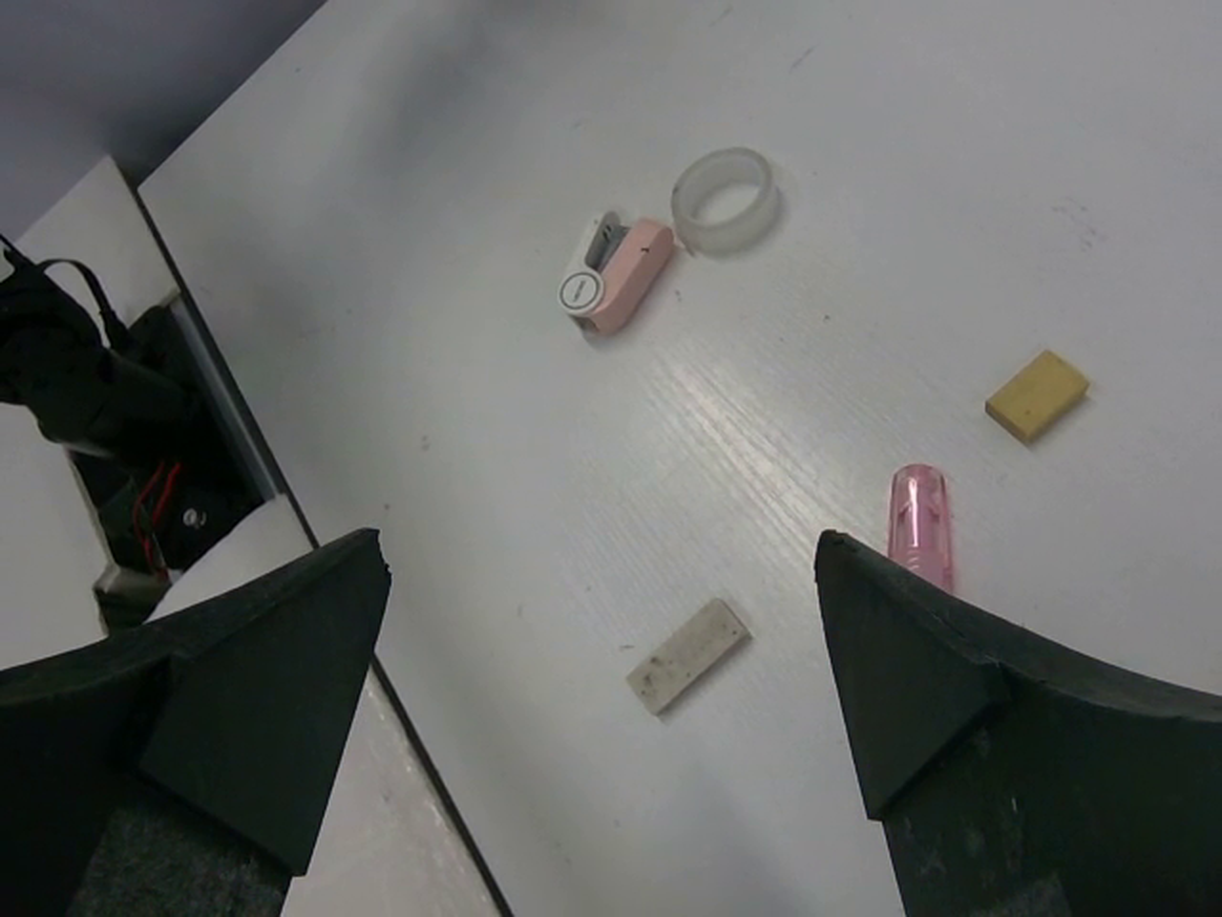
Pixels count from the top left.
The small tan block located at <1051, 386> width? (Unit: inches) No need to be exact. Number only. 1
